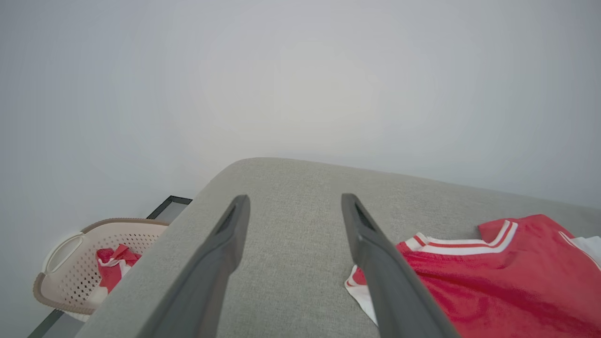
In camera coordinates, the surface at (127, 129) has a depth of 62.5 centimeters.
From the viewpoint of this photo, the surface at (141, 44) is 54.3 centimeters away.
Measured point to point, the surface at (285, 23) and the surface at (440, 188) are 43.8 centimeters apart.
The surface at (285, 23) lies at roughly 47.6 centimeters from the camera.
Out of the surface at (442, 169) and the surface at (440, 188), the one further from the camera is the surface at (442, 169).
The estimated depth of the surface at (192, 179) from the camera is 76.7 centimeters.
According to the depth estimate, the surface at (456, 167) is 58.8 centimeters from the camera.
